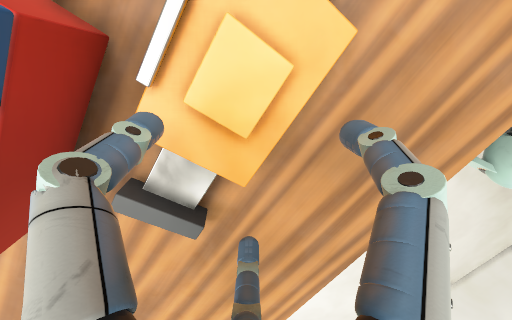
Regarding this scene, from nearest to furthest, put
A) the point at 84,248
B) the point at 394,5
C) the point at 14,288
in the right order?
the point at 84,248
the point at 394,5
the point at 14,288

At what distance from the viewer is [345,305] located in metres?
1.910

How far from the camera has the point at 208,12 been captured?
5.30 inches

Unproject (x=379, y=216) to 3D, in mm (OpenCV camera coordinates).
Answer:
(41, 19, 63)

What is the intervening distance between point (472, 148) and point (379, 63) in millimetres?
195

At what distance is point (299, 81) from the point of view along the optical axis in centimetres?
16.1

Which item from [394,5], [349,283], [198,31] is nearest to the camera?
[198,31]

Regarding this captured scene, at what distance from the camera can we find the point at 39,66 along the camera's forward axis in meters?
0.119

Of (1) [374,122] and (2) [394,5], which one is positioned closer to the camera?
(2) [394,5]

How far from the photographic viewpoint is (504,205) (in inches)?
58.99

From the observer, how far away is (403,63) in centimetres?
20.1

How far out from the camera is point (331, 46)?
152mm

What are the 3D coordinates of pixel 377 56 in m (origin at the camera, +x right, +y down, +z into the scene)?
(0.125, -0.106, 0.195)

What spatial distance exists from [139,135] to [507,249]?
3017mm

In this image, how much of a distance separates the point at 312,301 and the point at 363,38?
2.237 meters

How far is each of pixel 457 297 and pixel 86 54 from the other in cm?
308.2

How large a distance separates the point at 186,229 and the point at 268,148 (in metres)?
0.137

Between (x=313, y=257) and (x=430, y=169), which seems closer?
(x=430, y=169)

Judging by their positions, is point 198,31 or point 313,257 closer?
point 198,31

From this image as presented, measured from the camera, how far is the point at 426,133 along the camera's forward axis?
0.790 feet

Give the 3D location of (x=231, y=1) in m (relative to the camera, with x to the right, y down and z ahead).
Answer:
(-0.017, -0.111, 0.133)

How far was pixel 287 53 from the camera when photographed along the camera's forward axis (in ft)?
0.495

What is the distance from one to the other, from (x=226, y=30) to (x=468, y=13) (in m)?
0.242
